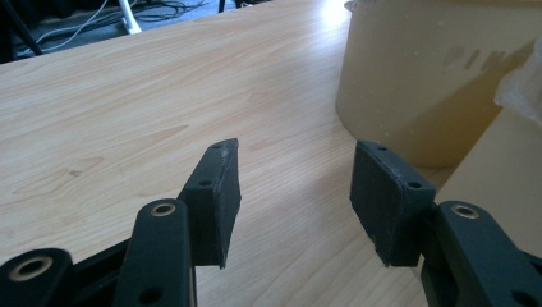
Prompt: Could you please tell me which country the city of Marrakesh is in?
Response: Marrakesh is in Morocco.

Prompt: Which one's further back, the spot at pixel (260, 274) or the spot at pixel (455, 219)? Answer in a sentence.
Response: Between the spot at pixel (260, 274) and the spot at pixel (455, 219), the one lying at greater depth is the spot at pixel (260, 274).

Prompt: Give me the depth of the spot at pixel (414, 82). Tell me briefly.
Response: The spot at pixel (414, 82) sits 17.0 cm from the camera.

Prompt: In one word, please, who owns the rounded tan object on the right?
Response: Unknown

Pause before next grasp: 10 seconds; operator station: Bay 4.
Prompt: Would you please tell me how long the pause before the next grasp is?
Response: The pause before the next grasp is 10 seconds.

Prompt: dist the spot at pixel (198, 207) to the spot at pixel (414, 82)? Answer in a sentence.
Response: The vector from the spot at pixel (198, 207) to the spot at pixel (414, 82) has a length of 15.6 cm.

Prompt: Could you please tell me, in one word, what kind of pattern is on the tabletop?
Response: Woodgrain

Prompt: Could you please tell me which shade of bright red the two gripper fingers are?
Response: The gripper fingers are actually black, not red.

